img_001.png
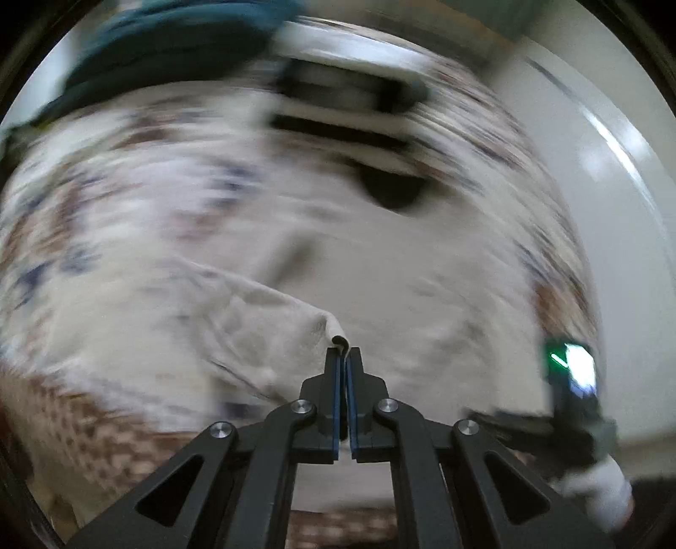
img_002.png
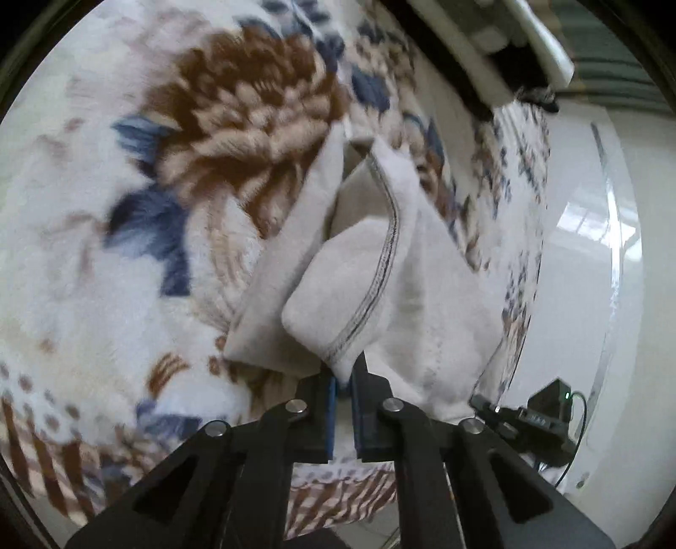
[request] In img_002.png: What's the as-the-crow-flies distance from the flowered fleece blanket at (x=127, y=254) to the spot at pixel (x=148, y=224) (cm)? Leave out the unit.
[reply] 1.8
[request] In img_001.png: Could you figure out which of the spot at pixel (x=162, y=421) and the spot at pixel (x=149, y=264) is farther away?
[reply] spot at pixel (x=149, y=264)
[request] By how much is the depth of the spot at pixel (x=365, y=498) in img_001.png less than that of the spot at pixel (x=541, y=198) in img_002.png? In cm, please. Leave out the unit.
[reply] 40.1
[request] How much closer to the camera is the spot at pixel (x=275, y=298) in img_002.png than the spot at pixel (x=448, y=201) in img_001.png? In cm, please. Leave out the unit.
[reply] 33.5
